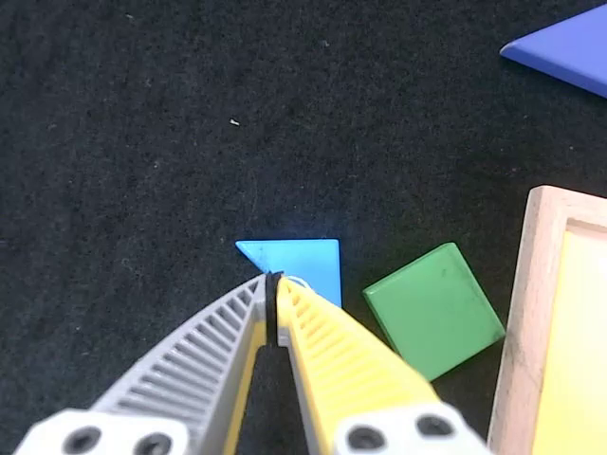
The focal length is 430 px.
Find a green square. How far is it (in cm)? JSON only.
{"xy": [437, 318], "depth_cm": 14.1}
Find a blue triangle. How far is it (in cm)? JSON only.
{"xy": [308, 260], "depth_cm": 14.1}
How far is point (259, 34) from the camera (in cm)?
15.8
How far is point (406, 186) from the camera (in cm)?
15.3
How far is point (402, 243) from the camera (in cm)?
15.1
